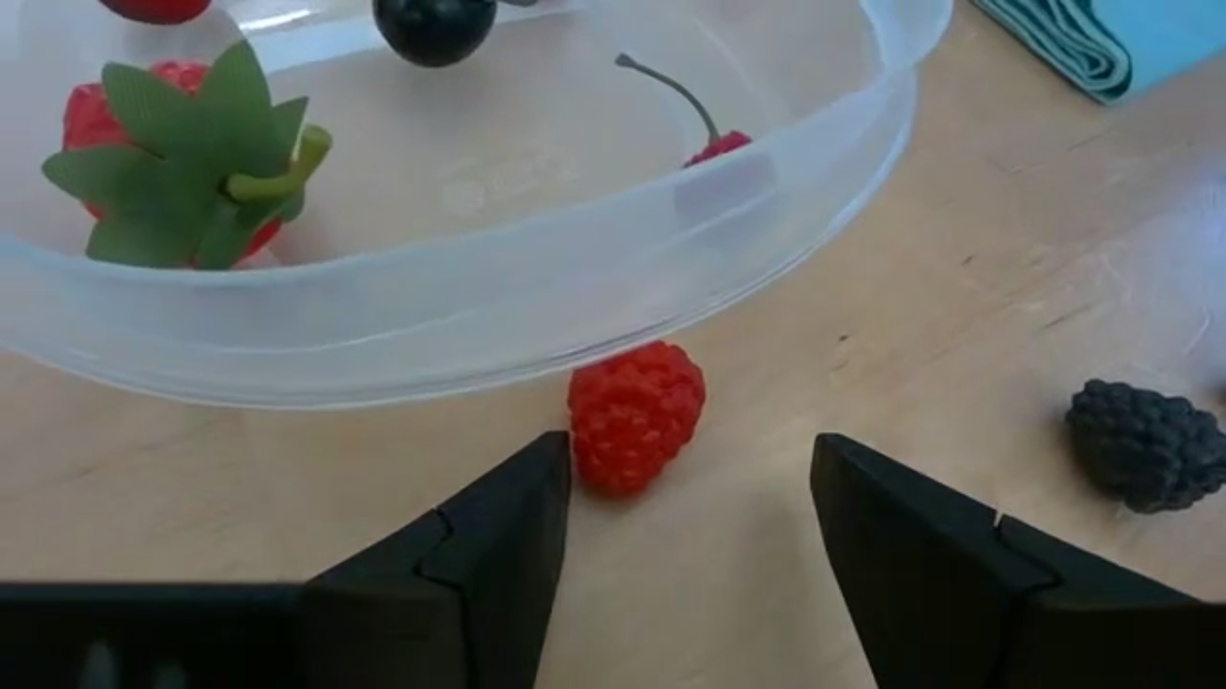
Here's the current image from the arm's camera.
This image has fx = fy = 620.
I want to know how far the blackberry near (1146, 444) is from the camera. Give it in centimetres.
11.6
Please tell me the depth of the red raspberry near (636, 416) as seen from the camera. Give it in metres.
0.101
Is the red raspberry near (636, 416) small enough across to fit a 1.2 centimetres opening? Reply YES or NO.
NO
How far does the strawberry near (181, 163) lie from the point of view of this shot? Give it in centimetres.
9.2
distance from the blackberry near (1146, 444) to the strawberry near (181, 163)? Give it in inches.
6.8
